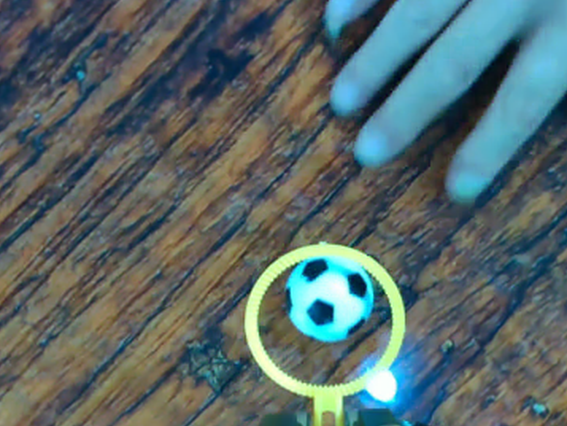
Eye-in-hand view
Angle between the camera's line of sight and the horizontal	86 degrees
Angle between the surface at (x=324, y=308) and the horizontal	13 degrees
